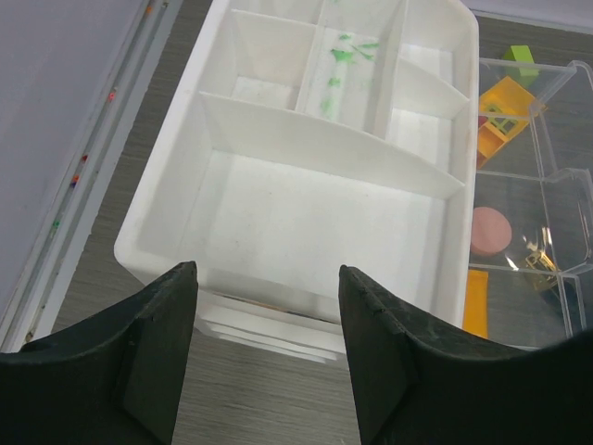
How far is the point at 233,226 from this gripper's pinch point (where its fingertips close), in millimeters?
94

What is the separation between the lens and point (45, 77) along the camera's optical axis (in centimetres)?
43.6

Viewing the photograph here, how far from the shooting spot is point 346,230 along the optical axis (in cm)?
24.3

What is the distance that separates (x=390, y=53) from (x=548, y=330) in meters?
0.351

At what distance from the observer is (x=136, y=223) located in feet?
0.554

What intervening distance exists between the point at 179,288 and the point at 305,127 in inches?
4.97

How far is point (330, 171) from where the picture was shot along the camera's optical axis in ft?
0.820

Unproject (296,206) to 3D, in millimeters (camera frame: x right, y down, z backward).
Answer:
(-1, -10, -246)

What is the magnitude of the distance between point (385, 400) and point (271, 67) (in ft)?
0.749

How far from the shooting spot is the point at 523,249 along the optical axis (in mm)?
471

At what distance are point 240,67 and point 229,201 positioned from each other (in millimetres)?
95

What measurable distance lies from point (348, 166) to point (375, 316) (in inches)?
6.11

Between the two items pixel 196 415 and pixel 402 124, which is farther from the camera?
pixel 196 415

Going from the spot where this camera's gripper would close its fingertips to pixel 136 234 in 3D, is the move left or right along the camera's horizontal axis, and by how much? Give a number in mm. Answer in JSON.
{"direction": "left", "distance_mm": 57}

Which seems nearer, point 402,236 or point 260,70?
point 402,236

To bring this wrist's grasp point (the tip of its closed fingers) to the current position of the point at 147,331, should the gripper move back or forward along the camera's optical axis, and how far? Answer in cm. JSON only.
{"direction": "back", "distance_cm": 6.1}

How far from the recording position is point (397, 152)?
0.219 m

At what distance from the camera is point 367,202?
9.80 inches

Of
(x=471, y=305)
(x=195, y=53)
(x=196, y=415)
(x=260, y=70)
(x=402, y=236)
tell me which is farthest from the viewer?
(x=471, y=305)

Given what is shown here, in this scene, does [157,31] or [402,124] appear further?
[157,31]

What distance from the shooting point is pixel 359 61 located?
289mm

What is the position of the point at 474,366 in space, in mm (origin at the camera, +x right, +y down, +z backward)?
(22, 18, -51)

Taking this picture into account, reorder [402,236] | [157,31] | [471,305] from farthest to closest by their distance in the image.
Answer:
[157,31] → [471,305] → [402,236]

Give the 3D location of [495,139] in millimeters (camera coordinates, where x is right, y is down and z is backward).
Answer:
(218, -91, -453)

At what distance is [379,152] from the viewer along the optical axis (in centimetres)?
22.2

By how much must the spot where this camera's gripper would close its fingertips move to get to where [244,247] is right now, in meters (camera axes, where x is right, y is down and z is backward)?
(-0.020, -0.004, -0.085)

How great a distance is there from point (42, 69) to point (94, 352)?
1.587 ft
